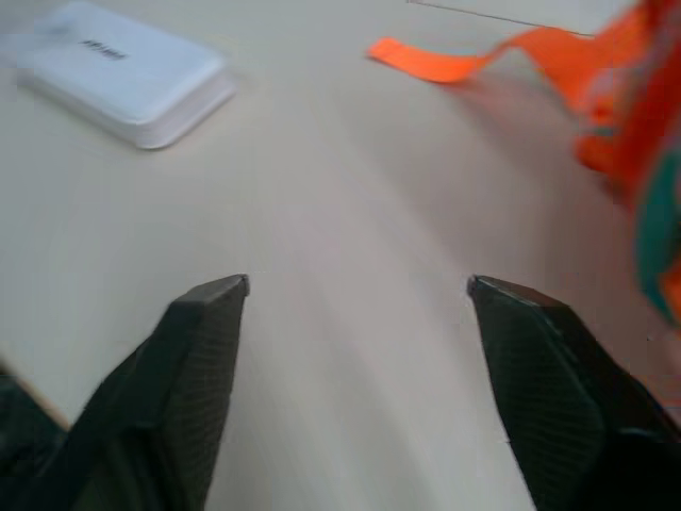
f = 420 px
- Compute the depth of the surface at <543, 459> in camera coordinates.
[a] 3.0 centimeters
[b] 14.7 centimeters
[c] 6.7 centimeters
- c
- What's the 3D distance the surface at <229, 86> to the surface at <87, 49>?
[a] 9.5 centimeters
[b] 16.3 centimeters
- a
- Compute the depth of the surface at <87, 49> in camera coordinates.
[a] 27.1 centimeters
[b] 41.6 centimeters
- a
- Estimate the distance between the camera and the surface at <415, 450>.
[a] 8.0 centimeters
[b] 15.5 centimeters
[c] 58.5 centimeters
[d] 30.1 centimeters
- b
- Tell me: the surface at <577, 352> or the surface at <229, 86>, which is nearer the camera?
[a] the surface at <577, 352>
[b] the surface at <229, 86>
- a
- What's the distance to the surface at <337, 368> from the camera position?
[a] 9.5 centimeters
[b] 17.7 centimeters
[c] 5.1 centimeters
[d] 33.3 centimeters
- b
